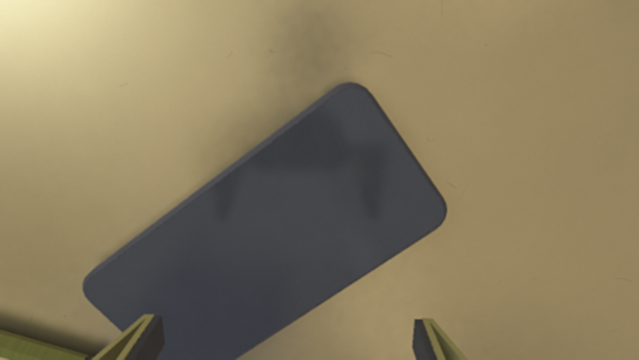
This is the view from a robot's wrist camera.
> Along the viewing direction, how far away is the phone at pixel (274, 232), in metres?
Depth: 0.174 m.
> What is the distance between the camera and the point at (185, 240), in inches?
That's 6.9 in.
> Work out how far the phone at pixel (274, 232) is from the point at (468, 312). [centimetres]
That's roughly 10.2 cm.
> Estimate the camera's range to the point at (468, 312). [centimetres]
It's about 19.7 cm away.
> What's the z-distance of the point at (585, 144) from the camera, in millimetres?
I'd estimate 173 mm.
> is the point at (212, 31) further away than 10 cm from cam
yep
